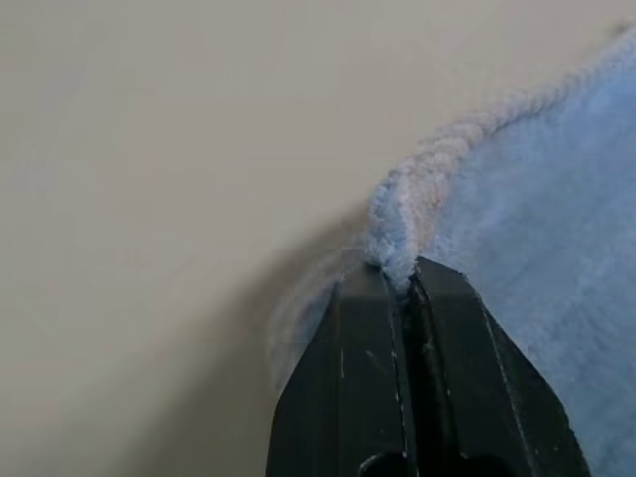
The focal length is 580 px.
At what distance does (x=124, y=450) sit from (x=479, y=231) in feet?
0.271

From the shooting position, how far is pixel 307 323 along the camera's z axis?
11.9 centimetres

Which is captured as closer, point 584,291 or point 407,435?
point 407,435

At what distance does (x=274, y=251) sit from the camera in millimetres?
137

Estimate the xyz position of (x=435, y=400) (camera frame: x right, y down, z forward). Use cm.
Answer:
(1.3, 1.8, 6.5)

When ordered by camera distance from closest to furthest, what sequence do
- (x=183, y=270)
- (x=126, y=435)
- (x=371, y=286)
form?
(x=371, y=286) → (x=126, y=435) → (x=183, y=270)

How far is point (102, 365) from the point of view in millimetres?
115

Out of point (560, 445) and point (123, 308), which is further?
point (123, 308)

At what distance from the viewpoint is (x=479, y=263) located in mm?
120

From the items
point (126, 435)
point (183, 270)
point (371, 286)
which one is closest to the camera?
point (371, 286)

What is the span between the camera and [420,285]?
81 millimetres

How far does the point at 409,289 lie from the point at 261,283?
0.053 meters

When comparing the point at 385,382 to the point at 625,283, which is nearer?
the point at 385,382

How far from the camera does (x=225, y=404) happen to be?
0.109 m

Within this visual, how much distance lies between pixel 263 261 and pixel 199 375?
3.2 centimetres

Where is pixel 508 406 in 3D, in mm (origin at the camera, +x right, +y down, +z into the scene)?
(21, 19, 63)

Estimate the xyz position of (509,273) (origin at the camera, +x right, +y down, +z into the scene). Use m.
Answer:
(0.040, 0.007, 0.119)

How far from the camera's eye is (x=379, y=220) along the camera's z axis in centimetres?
9.9

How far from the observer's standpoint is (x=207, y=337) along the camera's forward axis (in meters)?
0.120

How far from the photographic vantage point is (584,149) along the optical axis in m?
0.152

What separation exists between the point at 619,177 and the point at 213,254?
0.105m

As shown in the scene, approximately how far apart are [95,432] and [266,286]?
0.045 metres
